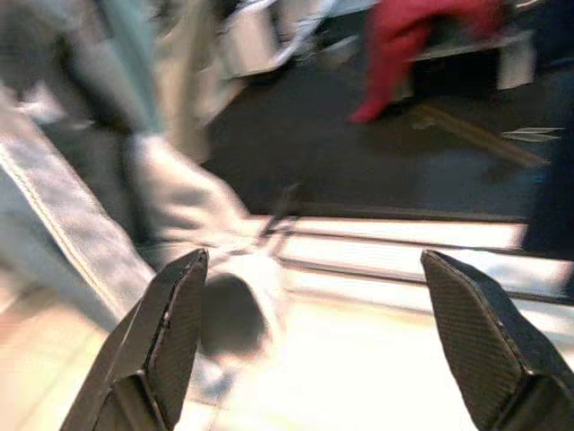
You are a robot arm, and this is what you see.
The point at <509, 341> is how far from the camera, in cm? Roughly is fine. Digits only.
7
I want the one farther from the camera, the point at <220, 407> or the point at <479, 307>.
point at <220, 407>
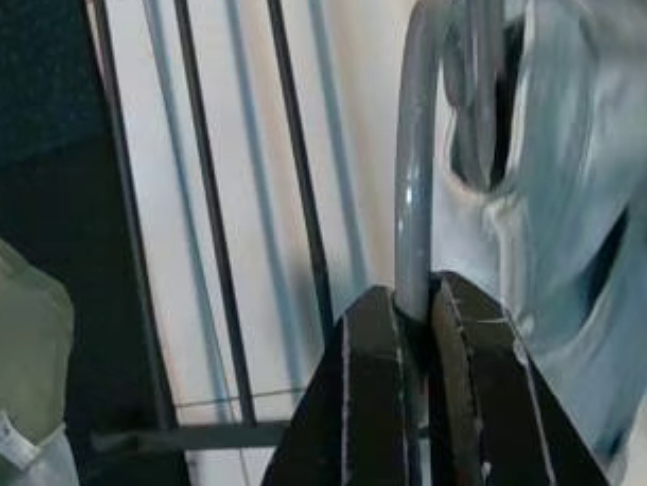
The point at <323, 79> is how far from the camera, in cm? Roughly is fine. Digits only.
98
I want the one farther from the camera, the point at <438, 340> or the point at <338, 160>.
point at <338, 160>
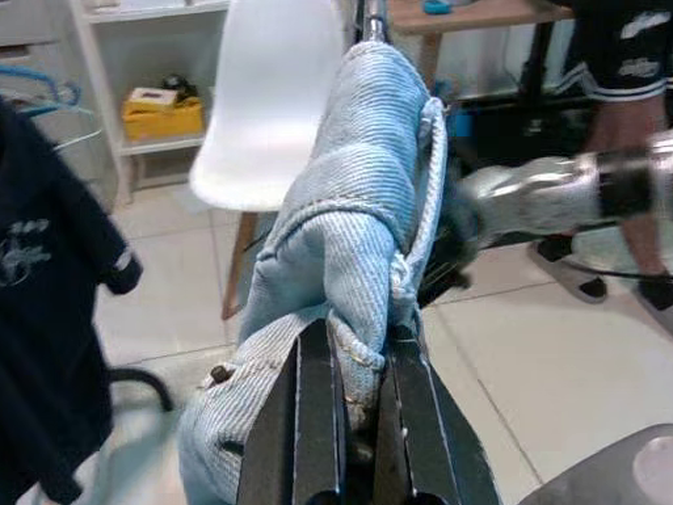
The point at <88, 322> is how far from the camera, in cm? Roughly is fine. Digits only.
83
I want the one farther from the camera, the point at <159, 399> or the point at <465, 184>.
point at <159, 399>
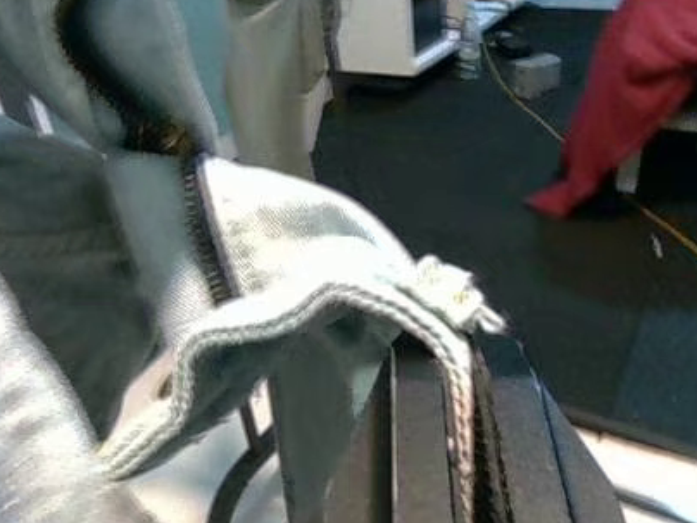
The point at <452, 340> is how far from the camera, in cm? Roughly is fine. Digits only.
9
